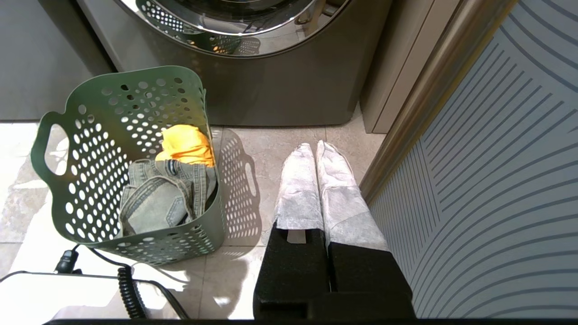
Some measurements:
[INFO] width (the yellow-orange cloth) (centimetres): 13
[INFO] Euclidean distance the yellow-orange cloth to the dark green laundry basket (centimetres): 21
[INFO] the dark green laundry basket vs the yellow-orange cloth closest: dark green laundry basket
